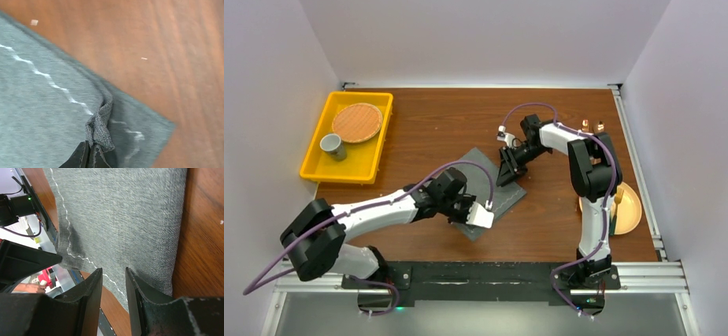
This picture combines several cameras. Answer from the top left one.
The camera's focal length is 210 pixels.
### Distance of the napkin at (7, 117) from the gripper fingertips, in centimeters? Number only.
11

